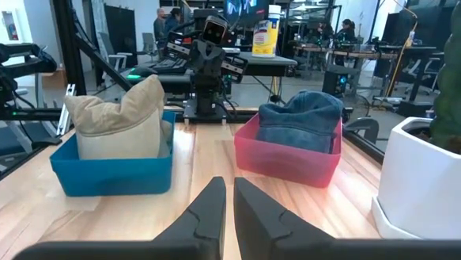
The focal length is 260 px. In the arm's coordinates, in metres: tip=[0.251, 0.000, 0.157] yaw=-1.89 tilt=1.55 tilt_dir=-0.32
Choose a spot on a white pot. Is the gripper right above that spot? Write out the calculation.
White pot: at (416, 206)
Spot straight below the gripper: below the image
Error right in the image ~ 0.232 m
Error up in the image ~ 0.146 m
Image right, in the arm's axes = (cos(yaw), sin(yaw)) = (cos(-1.89), sin(-1.89)) = (-0.314, -0.949)
Image up, in the arm's axes = (-sin(yaw), cos(yaw)) = (0.949, -0.314)
Move = error right * image right + error up * image up = 0.232 * (-0.314, -0.949) + 0.146 * (0.949, -0.314) = (0.066, -0.266) m
Goal = tip + move = (0.251, 0.000) + (0.066, -0.266) = (0.317, -0.266) m
Distance to move = sqrt(0.066**2 + (-0.266)**2) = 0.274 m
Lined up (within 0.02 m)? 0.274 >= 0.02, so no
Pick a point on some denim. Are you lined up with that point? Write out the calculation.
Denim: at (298, 125)
Spot straight below the gripper: below the image
Error right in the image ~ 0.173 m
Error up in the image ~ 0.382 m
Image right, in the arm's axes = (cos(yaw), sin(yaw)) = (cos(-1.89), sin(-1.89)) = (-0.314, -0.949)
Image up, in the arm's axes = (-sin(yaw), cos(yaw)) = (0.949, -0.314)
Move = error right * image right + error up * image up = 0.173 * (-0.314, -0.949) + 0.382 * (0.949, -0.314) = (0.308, -0.284) m
Goal = tip + move = (0.251, 0.000) + (0.308, -0.284) = (0.559, -0.284) m
Distance to move = sqrt(0.308**2 + (-0.284)**2) = 0.419 m
Lined up (within 0.02 m)? 0.419 >= 0.02, so no
